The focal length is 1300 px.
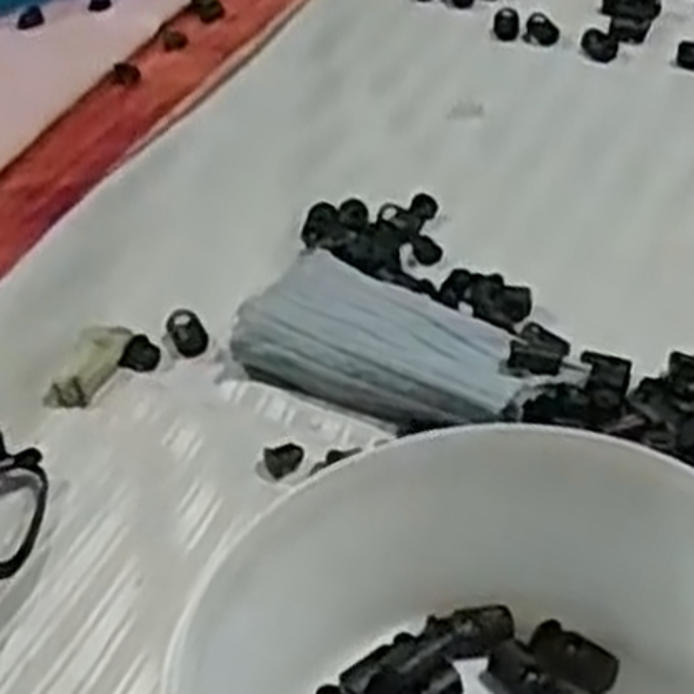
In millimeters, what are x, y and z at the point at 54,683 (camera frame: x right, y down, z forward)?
(-94, 107, 411)

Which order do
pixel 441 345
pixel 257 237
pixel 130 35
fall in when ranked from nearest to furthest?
pixel 441 345 → pixel 257 237 → pixel 130 35

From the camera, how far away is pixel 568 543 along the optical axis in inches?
14.91

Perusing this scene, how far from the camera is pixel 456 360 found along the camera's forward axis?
1.536 feet

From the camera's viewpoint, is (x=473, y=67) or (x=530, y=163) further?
(x=473, y=67)

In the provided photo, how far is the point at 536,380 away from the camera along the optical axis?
46.2 cm

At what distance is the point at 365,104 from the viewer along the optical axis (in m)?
0.68

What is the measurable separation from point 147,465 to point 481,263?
0.17 metres

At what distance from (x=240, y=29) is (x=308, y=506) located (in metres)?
0.49

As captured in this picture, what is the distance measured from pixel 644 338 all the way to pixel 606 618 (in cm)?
15.2

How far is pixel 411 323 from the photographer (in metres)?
0.49

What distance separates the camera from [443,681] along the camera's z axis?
0.38 metres

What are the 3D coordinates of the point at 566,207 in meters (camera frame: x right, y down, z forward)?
(0.099, -0.062, 0.598)

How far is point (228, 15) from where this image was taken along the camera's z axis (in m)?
0.80

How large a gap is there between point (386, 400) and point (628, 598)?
0.455 ft

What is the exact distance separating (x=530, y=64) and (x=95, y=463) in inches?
13.48

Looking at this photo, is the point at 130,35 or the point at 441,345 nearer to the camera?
the point at 441,345

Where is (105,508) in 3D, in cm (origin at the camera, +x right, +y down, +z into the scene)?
(-8.7, 5.9, 47.2)

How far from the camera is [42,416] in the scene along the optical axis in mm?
511

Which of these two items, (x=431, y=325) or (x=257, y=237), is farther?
(x=257, y=237)

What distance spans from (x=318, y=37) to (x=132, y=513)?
0.37m

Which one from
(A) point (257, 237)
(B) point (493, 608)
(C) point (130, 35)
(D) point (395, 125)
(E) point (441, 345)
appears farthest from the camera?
(C) point (130, 35)

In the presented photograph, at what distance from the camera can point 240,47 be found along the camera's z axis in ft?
2.51
